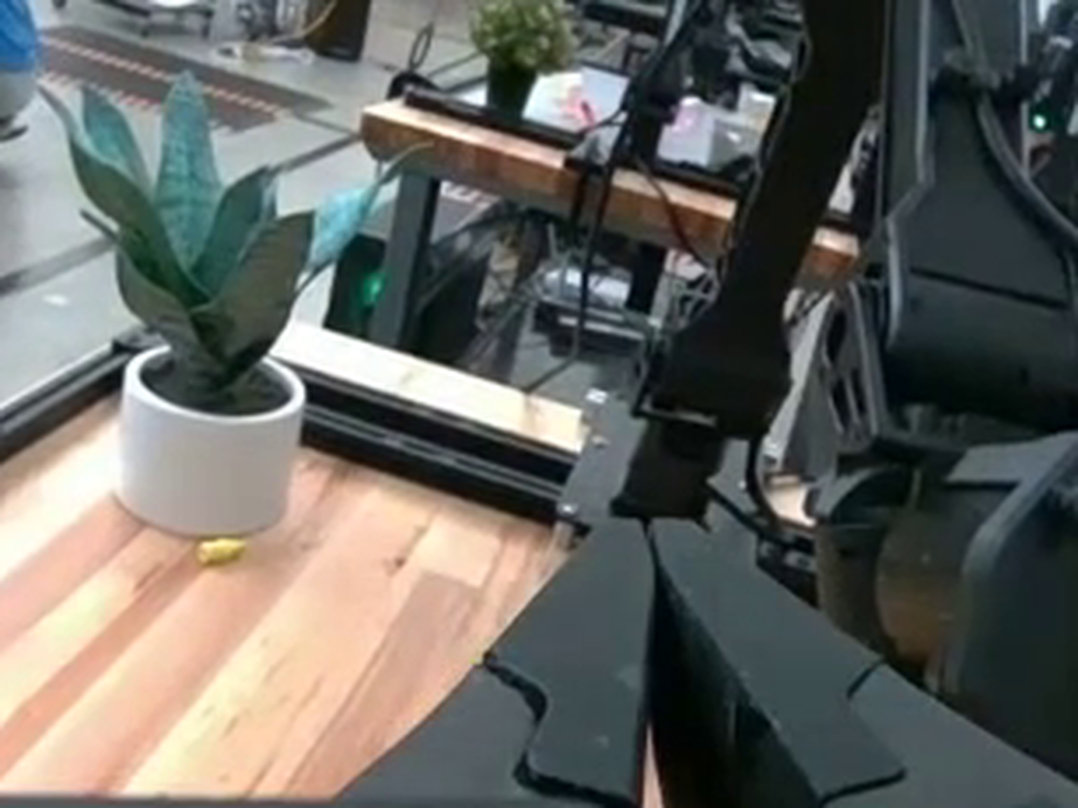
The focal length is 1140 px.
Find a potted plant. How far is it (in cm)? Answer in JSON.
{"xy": [526, 40], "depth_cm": 196.4}
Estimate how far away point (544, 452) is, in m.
0.801
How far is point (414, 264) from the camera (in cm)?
200.9
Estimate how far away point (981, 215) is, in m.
0.415
